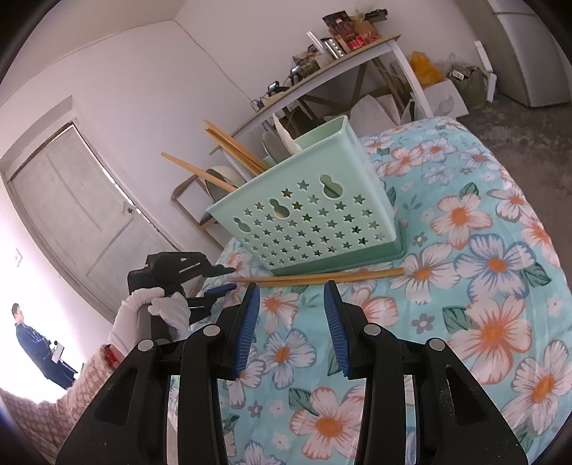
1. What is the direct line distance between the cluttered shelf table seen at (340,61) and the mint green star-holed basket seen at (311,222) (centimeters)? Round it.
76
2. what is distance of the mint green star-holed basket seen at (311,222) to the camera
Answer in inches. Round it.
8
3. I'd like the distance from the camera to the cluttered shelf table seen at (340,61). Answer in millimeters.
608
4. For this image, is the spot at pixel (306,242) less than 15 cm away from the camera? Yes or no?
no
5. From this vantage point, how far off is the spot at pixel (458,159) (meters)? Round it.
0.21
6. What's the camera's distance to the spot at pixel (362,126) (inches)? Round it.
48
